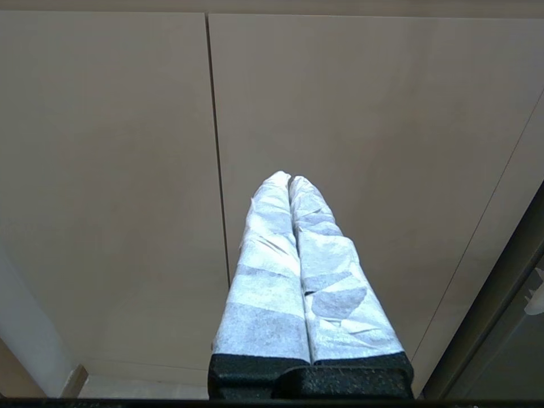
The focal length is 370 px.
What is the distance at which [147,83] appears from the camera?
49.3 cm

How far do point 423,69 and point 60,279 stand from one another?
78.9cm

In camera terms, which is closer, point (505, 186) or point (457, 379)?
point (505, 186)

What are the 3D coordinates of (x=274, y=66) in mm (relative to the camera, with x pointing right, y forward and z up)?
(3, 466, 172)

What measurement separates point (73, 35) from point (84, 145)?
164mm

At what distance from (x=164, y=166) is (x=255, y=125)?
16.4 cm

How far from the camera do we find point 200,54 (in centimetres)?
46.3

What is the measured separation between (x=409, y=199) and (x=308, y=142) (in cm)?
18.3

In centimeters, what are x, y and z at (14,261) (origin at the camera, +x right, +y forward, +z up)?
(-53.5, 74.0, -11.9)

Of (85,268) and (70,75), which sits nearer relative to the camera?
(70,75)

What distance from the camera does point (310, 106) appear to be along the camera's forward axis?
495 millimetres

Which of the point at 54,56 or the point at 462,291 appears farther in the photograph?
the point at 462,291

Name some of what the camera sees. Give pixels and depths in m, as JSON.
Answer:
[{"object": "beige cabinet doors", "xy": [374, 141], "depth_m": 0.518}]

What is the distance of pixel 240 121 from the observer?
1.694ft

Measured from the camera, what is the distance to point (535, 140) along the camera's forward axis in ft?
1.631

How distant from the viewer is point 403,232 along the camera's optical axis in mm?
615

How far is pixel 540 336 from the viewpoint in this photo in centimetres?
63.3

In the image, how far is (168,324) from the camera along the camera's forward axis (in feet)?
2.783
